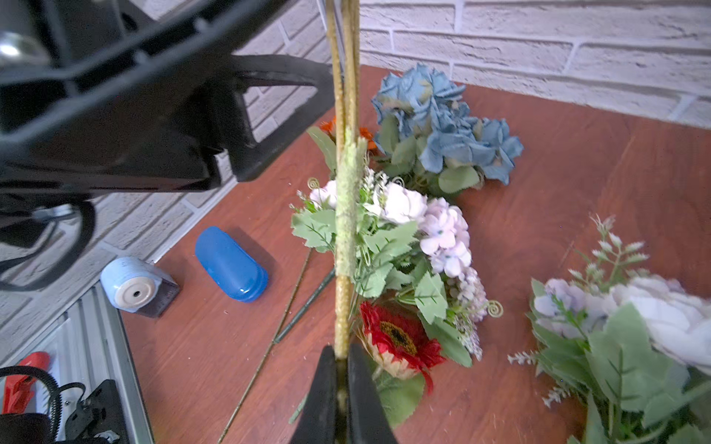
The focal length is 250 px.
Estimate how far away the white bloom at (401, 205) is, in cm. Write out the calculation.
True size ≈ 3.9 cm
Opposite edges: (385, 199), (423, 214)
Size in pixels = √((423 − 385)² + (214 − 199)²) = 41 px
Distance from the camera = focal length × true size / size in pixels = 250 × 3.9 / 41 = 23.8 cm
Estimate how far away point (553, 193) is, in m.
0.32
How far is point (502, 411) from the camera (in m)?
0.23
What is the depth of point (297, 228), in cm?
30.2
